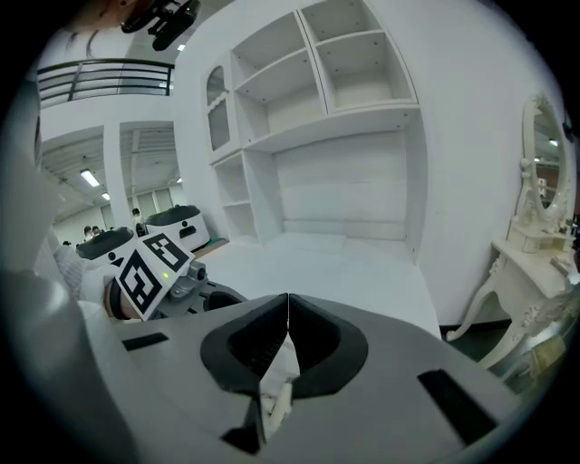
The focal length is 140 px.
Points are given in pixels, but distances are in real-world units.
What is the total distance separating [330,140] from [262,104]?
1.517ft

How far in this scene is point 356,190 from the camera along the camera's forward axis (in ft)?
2.032

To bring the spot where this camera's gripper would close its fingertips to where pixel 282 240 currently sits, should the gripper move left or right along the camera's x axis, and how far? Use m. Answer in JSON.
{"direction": "left", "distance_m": 0.038}

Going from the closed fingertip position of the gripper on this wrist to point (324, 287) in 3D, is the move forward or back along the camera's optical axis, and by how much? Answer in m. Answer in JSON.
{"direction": "forward", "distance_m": 0.282}

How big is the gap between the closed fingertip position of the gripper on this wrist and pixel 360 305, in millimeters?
305

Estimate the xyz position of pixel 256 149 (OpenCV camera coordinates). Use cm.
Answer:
(-16.6, -40.1, 61.5)

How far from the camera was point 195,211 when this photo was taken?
1167mm

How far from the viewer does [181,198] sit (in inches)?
140.98

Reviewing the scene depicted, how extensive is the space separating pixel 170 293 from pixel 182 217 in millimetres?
1237

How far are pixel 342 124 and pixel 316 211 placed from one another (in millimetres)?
450

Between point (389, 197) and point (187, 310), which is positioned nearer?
point (187, 310)

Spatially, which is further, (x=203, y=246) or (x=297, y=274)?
(x=203, y=246)

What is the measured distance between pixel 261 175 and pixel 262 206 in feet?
0.539

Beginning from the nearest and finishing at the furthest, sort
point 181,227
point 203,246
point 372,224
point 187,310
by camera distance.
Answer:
point 187,310, point 372,224, point 181,227, point 203,246

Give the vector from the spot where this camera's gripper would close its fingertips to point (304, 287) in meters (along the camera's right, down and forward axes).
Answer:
(0.049, 0.126, 0.295)

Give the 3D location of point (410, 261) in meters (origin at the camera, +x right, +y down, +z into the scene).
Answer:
(0.447, 0.119, 0.408)

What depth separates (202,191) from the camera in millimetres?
1301

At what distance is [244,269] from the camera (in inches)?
21.33

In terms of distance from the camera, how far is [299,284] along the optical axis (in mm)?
422

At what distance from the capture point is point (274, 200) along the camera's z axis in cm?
79.2

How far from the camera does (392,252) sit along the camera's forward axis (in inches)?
19.21

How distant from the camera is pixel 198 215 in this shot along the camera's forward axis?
1.174 meters

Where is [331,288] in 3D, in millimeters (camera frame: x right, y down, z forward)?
(122, 177, 381)

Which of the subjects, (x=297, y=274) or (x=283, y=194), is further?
(x=283, y=194)

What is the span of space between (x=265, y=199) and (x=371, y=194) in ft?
1.777

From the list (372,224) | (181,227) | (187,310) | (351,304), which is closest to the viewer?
(187,310)

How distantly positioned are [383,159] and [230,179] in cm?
87.2
